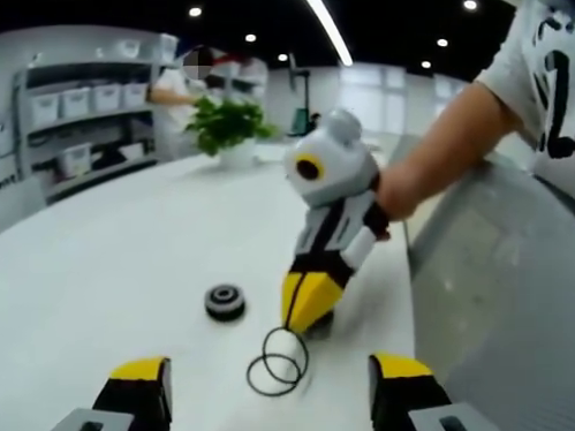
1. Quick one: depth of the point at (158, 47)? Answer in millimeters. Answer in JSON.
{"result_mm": 1993}
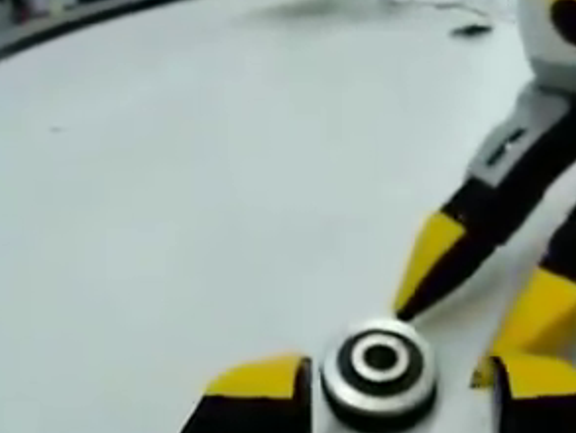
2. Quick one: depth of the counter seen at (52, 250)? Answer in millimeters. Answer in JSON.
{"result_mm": 233}
